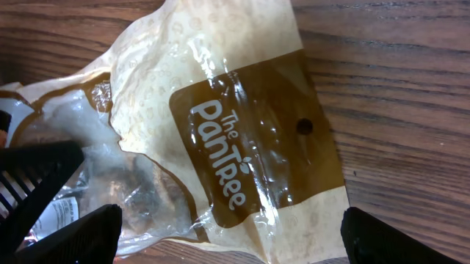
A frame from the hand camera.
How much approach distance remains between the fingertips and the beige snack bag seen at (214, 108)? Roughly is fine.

4 centimeters

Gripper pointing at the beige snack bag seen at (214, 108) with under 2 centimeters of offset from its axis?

no

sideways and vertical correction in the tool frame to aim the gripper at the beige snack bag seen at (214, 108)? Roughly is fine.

1 centimeter to the left, 3 centimeters up

